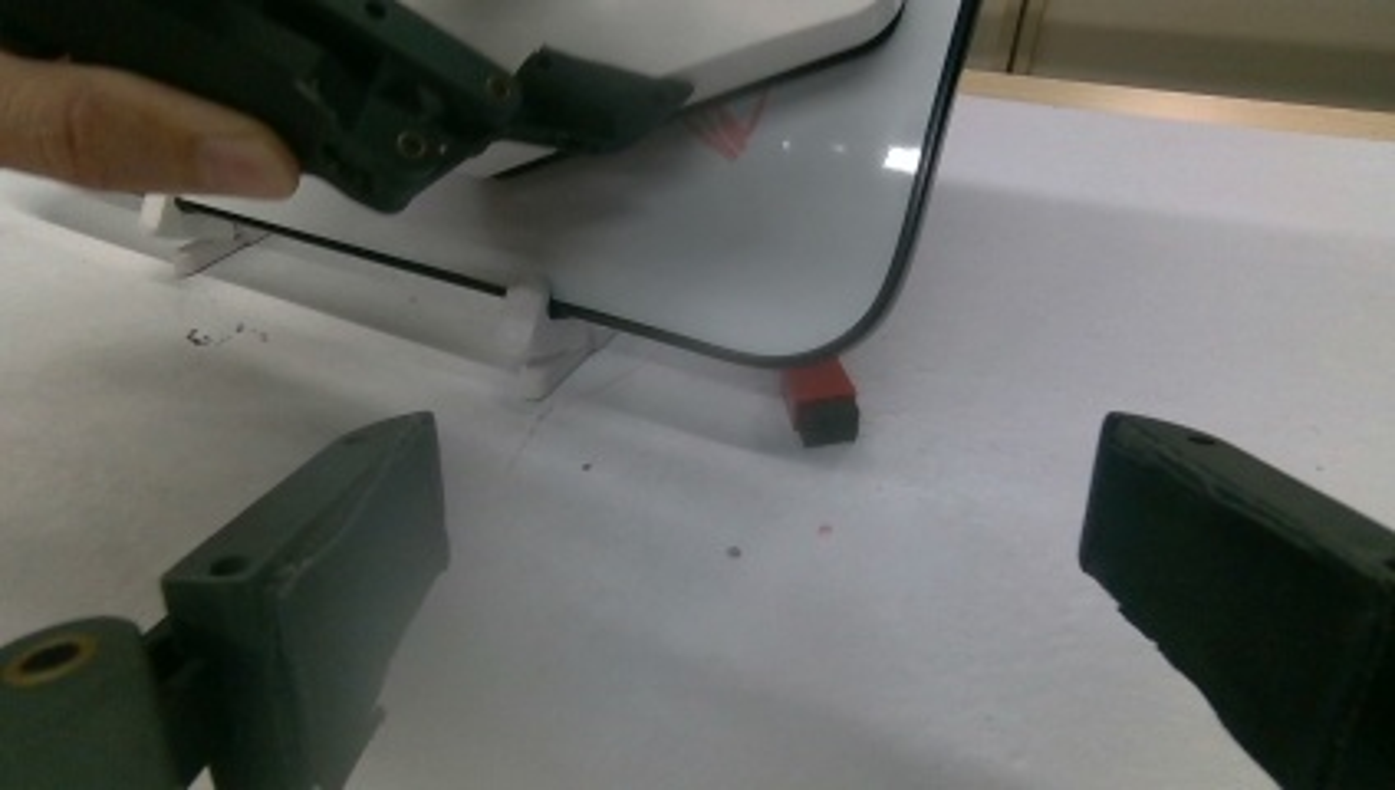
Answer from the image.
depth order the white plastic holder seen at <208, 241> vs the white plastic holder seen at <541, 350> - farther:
the white plastic holder seen at <208, 241>
